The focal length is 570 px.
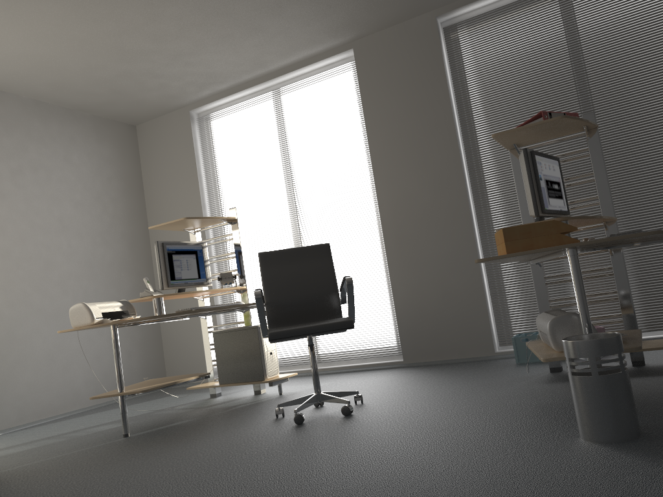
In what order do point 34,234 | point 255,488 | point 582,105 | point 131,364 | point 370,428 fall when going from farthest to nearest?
point 131,364
point 34,234
point 582,105
point 370,428
point 255,488

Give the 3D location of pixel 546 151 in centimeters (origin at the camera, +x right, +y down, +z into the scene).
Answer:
(170, -77, 454)

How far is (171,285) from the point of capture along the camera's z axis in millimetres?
4383

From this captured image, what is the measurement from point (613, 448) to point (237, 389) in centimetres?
379

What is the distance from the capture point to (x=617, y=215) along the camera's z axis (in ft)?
14.1

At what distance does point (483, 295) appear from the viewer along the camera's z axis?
4.69 m

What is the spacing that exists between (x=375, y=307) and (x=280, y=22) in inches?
103

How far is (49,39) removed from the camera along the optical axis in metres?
4.47

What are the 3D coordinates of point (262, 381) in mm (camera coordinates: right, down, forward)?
(-524, 1011, 4362)

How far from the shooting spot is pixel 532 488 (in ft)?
5.65

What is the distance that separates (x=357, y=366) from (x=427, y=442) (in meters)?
2.81

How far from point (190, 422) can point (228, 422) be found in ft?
1.24

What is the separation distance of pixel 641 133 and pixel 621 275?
1.38 meters

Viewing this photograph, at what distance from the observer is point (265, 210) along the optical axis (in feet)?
19.5

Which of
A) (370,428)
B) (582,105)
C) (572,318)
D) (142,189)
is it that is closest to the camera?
(572,318)

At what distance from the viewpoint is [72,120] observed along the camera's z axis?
19.1 ft

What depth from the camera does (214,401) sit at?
467 cm

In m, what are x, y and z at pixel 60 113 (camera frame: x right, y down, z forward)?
(-2.70, -1.34, 5.72)

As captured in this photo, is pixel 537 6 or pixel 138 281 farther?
pixel 138 281

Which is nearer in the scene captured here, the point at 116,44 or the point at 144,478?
the point at 144,478

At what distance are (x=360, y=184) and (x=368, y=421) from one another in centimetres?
287

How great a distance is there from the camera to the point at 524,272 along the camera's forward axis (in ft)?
15.1

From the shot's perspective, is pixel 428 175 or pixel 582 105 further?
pixel 428 175
